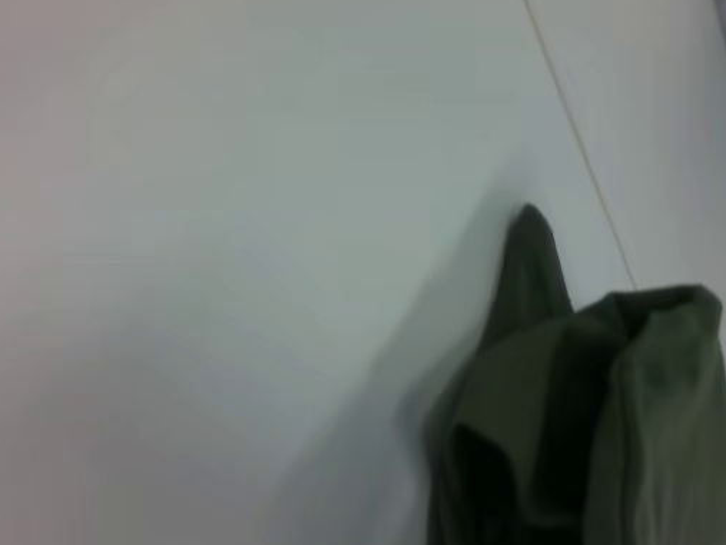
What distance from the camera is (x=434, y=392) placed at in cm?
23.9

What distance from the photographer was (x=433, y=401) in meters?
0.237

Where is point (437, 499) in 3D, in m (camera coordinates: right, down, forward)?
(0.019, 0.059, 0.227)

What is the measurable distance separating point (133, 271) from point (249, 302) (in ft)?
0.105

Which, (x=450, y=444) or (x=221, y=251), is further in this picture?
(x=450, y=444)

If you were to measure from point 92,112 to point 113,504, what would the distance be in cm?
6.5

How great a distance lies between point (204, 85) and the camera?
17.6 centimetres

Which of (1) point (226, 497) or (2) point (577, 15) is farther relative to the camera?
(2) point (577, 15)

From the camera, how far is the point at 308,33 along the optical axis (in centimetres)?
21.7

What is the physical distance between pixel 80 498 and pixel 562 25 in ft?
1.135

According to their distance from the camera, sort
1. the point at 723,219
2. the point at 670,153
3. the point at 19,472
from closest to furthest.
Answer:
the point at 19,472
the point at 670,153
the point at 723,219

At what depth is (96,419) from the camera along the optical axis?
0.137 meters

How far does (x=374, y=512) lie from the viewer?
7.93 inches

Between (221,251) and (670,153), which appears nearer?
(221,251)

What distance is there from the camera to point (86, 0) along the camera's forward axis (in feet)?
0.501

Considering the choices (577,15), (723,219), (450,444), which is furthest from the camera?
(723,219)

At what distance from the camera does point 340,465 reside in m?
0.194

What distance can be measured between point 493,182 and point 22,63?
0.193 m

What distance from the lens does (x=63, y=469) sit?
129 millimetres

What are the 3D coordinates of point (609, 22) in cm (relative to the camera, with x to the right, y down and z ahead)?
(13.6, -13.9, 49.4)

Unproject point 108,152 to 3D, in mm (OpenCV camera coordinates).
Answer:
(-44, -21, 150)

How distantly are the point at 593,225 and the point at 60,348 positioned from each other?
305mm

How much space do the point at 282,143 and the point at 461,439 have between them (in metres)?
0.093
